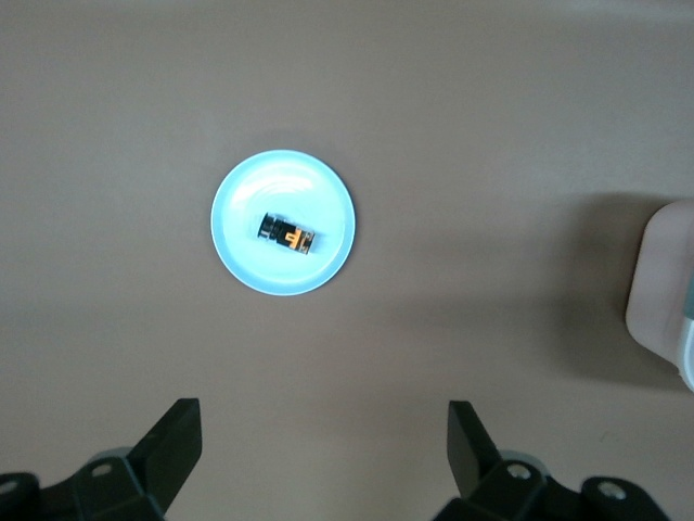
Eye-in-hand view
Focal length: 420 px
Does a 0.08 metres opening suffice to grasp the light blue plate at x=290, y=185 across its width? Reply YES or NO.
NO.
